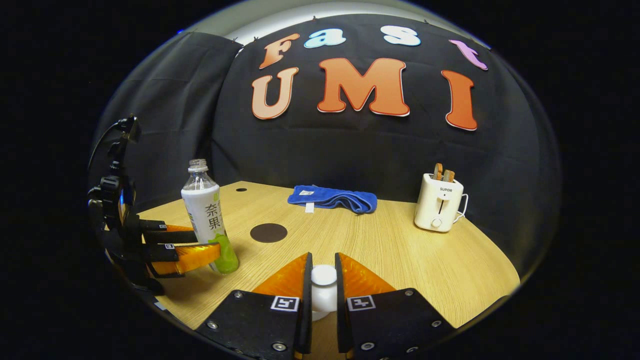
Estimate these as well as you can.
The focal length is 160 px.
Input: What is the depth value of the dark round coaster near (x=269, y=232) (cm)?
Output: About 37.9 centimetres
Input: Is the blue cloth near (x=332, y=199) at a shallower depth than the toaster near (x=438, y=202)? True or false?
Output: False
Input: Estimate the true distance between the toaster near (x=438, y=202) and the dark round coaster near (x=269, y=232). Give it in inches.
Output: About 17.9 inches
